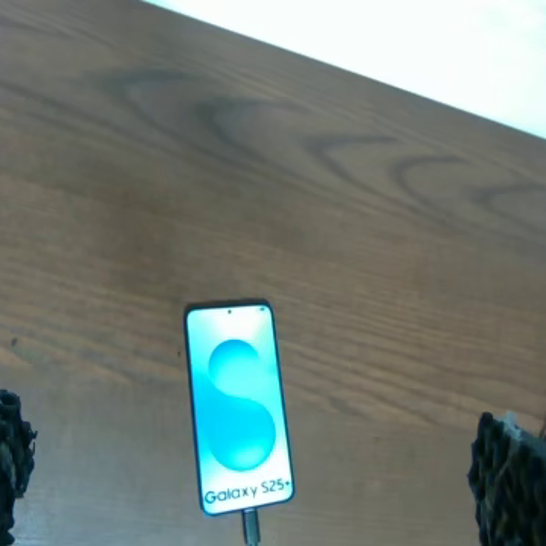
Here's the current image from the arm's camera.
Starting from the current fingertip position, how should the arm move in the gripper frame to reach the phone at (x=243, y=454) (inches)?
Answer: 0.4 inches to the left, 8.8 inches down, 8.3 inches forward.
